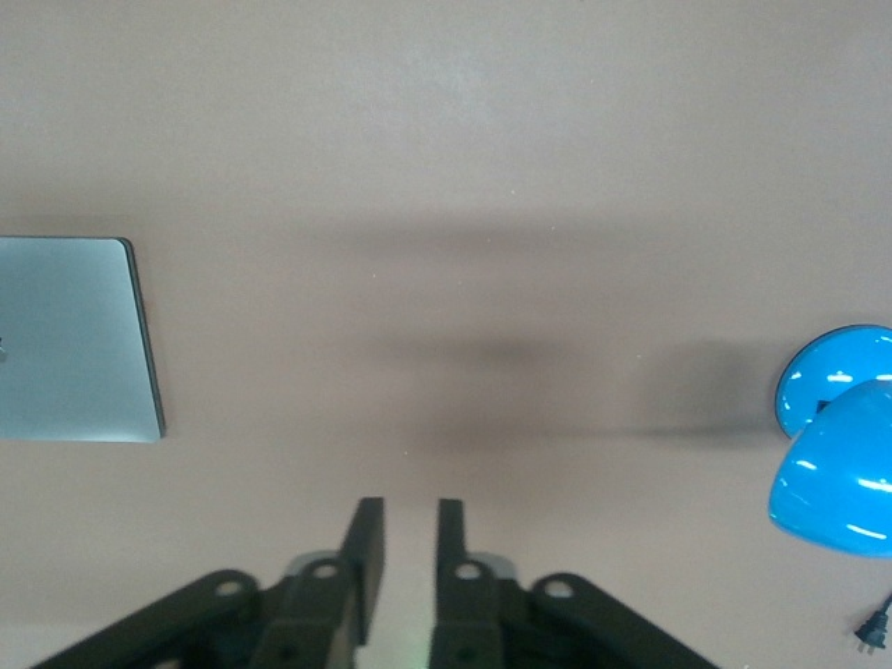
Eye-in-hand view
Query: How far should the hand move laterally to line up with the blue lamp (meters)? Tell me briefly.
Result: For the blue lamp: 0.239 m to the right.
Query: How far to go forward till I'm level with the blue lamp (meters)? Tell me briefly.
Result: The blue lamp: 0.146 m.
